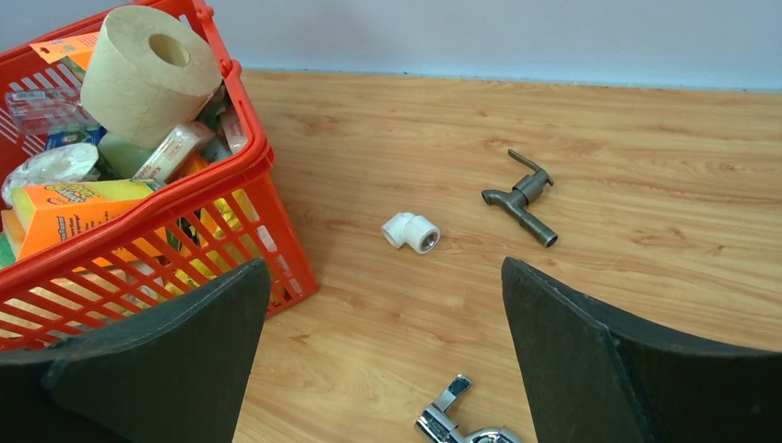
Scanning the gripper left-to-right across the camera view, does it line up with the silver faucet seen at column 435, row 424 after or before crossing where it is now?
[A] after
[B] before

A

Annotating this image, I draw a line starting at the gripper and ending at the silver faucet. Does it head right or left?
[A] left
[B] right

B

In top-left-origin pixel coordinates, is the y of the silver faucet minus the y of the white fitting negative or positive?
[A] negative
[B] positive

B

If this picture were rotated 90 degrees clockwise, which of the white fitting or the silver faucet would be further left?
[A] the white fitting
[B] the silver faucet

B

